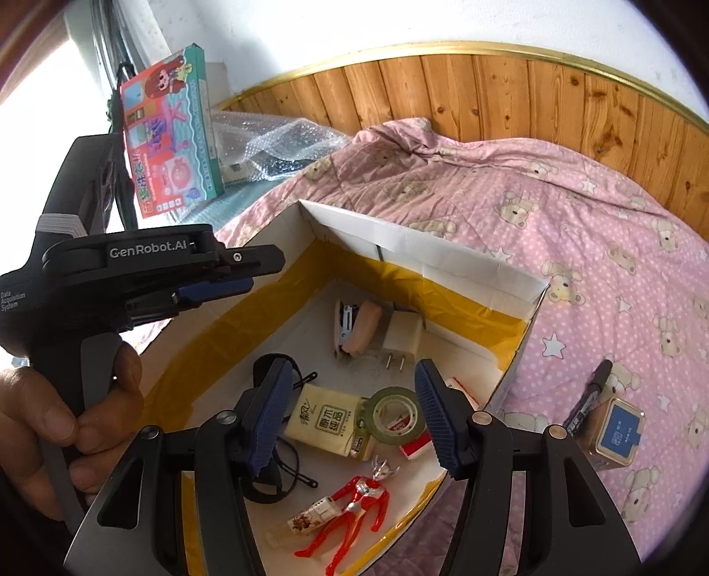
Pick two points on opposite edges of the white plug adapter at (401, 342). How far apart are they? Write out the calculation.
True size ≈ 4.8 cm
Opposite edges: (396, 360), (410, 311)
Size in the image = √((410 - 396)² + (360 - 311)²) = 51 px
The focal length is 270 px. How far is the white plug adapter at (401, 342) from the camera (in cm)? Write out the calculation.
Depth = focal length · true size / size in the image = 270 · 4.8 / 51 = 25.4 cm
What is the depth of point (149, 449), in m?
0.05
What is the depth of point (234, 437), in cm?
6.8
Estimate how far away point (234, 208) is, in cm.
59.1
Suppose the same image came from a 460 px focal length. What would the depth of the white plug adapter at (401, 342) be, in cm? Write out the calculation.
Depth = focal length · true size / size in the image = 460 · 4.8 / 51 = 43.3 cm
